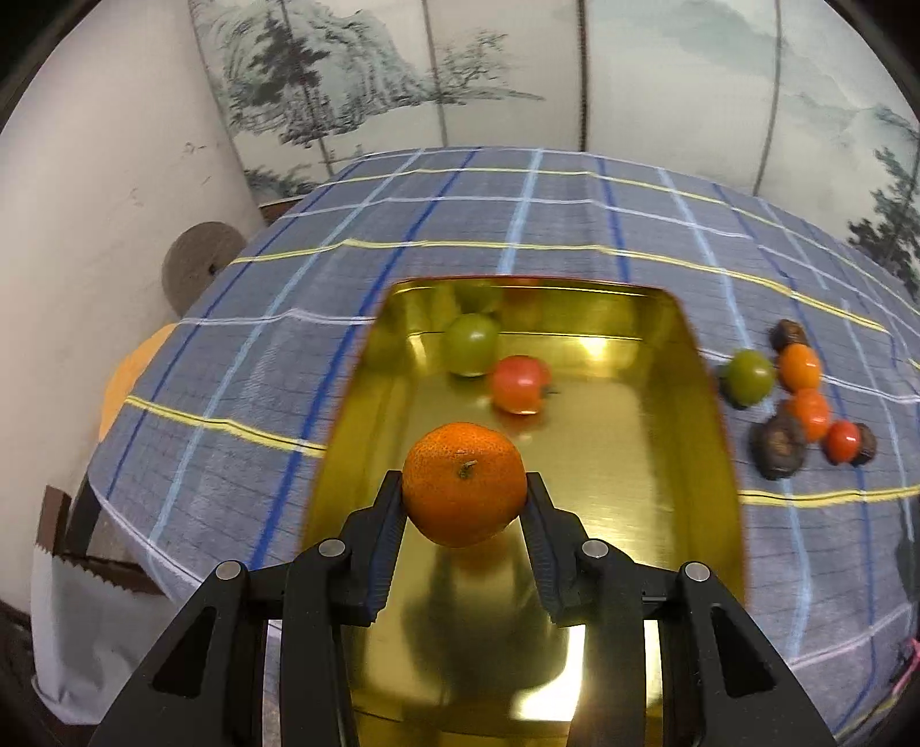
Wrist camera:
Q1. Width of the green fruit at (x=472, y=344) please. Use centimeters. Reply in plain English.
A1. The green fruit at (x=472, y=344) is approximately 3 cm in width.

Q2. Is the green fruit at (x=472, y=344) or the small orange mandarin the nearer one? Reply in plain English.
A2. Of the green fruit at (x=472, y=344) and the small orange mandarin, the shallower in depth is the small orange mandarin.

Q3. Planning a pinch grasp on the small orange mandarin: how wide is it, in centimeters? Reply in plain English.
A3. The small orange mandarin measures 4 cm across.

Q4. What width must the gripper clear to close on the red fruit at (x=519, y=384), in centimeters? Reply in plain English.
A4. The span of the red fruit at (x=519, y=384) from edge to edge is 3 cm.

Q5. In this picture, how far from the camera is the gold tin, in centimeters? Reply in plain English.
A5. The gold tin lies at roughly 14 cm from the camera.

